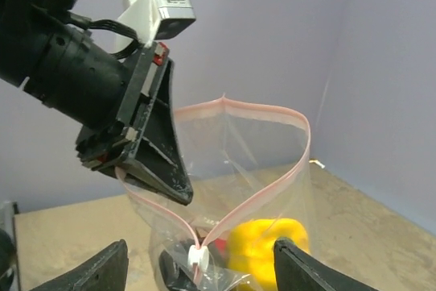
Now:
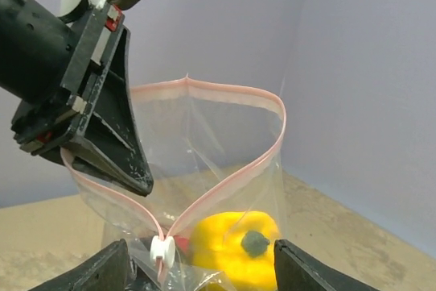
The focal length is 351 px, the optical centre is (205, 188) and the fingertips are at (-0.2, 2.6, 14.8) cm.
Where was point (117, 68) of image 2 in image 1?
[163, 95]
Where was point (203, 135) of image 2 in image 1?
[238, 148]
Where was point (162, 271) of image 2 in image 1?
[198, 274]
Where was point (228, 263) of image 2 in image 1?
[260, 267]
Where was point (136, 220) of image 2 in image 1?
[177, 229]
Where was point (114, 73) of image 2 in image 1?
[160, 100]
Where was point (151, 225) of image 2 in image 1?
[189, 234]
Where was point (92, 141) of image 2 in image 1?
[141, 161]
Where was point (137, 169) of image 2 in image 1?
[179, 182]
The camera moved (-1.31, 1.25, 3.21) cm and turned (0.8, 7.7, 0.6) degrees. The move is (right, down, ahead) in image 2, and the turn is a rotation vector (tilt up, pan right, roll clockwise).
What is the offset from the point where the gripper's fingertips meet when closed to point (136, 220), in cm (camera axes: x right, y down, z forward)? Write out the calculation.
Match in image 1: (177, 229)
Lens distortion: small, but the shift is too small to rely on once the turn is undone
Depth by eye ≈ 20.6 cm
Right of the camera = (x - centre x) * depth / focal length = (136 - 205) * 20.6 / 351 = -4.0 cm
Down from the camera = (y - centre y) * depth / focal length = (220 - 188) * 20.6 / 351 = 1.9 cm
Offset = (right, down, depth) - fingertips = (-4.0, 1.9, 20.6) - (-0.2, 2.6, 14.8) = (-3.8, -0.7, 5.8) cm
Would closing now pinch that exact spot? no
